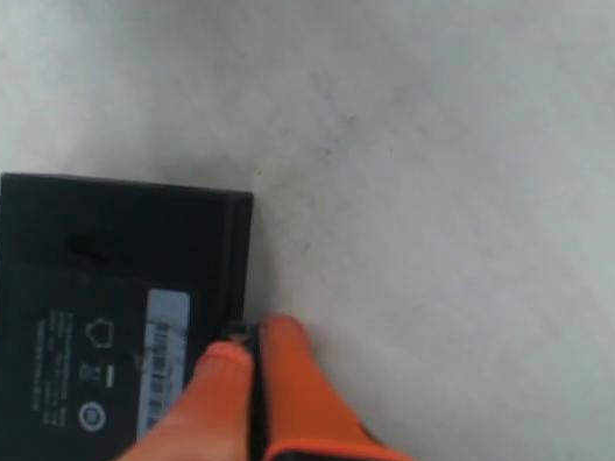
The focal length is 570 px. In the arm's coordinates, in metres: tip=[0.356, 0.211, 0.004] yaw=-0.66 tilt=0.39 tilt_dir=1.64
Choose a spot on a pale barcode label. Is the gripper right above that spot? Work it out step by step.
Pale barcode label: at (168, 350)
Where the gripper would land: (278, 336)
Gap right in the picture ≈ -0.014 m
Gap up in the picture ≈ 0.006 m (measured parallel to the ground, though from here the point appears below the landing spot)
Picture right, in the arm's axes = (cos(yaw), sin(yaw)) = (cos(-0.66), sin(-0.66)) = (0.790, -0.613)
Picture up, in the arm's axes = (-sin(yaw), cos(yaw)) = (0.613, 0.790)
Move = gap right × picture right + gap up × picture up = -0.014 × (0.790, -0.613) + 0.006 × (0.613, 0.790) = (-0.007, 0.013) m
Target = tip + move = (0.356, 0.211) + (-0.007, 0.013) = (0.349, 0.224) m
Distance to move = √((-0.007)² + 0.013²) = 0.015 m
Lined up (within 0.02 m)? 0.015 < 0.02, so yes
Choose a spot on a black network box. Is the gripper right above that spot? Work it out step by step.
Black network box: at (66, 269)
Where the gripper would land: (278, 336)
Gap right in the picture ≈ -0.035 m
Gap up in the picture ≈ 0.019 m
Picture right, in the arm's axes = (cos(yaw), sin(yaw)) = (cos(-0.66), sin(-0.66)) = (0.790, -0.613)
Picture up, in the arm's axes = (-sin(yaw), cos(yaw)) = (0.613, 0.790)
Move = gap right × picture right + gap up × picture up = -0.035 × (0.790, -0.613) + 0.019 × (0.613, 0.790) = (-0.016, 0.036) m
Target = tip + move = (0.356, 0.211) + (-0.016, 0.036) = (0.340, 0.247) m
Distance to move = √((-0.016)² + 0.036²) = 0.039 m
Lined up (within 0.02 m)? 0.039 ≥ 0.02, so no
